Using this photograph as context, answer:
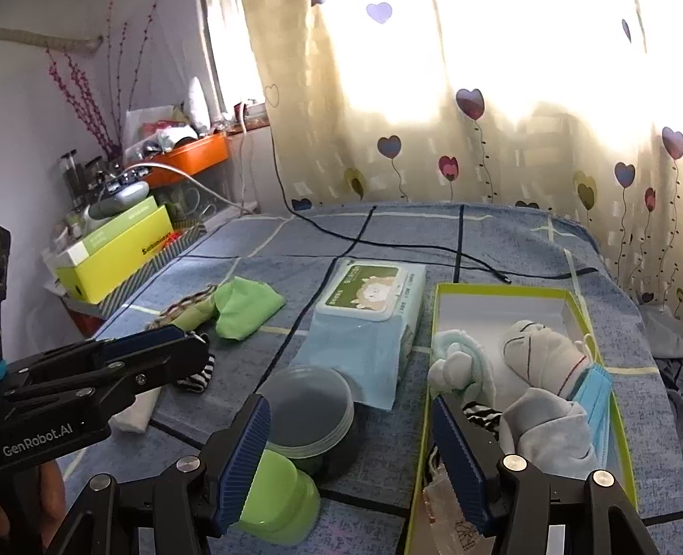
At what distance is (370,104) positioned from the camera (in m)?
0.547

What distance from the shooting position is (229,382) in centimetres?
29.9

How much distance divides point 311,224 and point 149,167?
0.420 m

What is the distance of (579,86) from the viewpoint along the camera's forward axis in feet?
1.258

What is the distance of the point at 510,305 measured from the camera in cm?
30.8

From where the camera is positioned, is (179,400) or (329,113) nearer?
(179,400)

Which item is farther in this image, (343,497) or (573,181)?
(573,181)

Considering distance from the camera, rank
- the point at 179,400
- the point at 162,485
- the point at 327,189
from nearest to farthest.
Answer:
the point at 162,485
the point at 179,400
the point at 327,189

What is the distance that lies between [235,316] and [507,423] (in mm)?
306

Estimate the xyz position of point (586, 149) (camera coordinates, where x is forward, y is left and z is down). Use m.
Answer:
(0.430, -0.442, -0.252)

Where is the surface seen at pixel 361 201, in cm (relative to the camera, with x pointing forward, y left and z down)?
(66.3, -4.0, -16.1)

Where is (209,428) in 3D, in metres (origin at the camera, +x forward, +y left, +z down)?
(0.252, 0.122, 0.134)

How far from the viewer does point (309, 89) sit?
534mm

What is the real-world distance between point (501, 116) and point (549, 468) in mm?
556

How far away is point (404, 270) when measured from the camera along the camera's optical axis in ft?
1.027

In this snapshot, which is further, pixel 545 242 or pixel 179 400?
pixel 545 242

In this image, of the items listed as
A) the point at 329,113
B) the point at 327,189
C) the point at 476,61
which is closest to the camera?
the point at 476,61

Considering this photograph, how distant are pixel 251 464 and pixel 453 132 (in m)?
0.623

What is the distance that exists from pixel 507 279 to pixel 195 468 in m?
0.394

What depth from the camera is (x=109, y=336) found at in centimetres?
40.1

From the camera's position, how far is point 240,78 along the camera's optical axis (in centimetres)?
71.0

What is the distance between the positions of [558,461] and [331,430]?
0.446 ft

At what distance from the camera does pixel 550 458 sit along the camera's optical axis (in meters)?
0.126
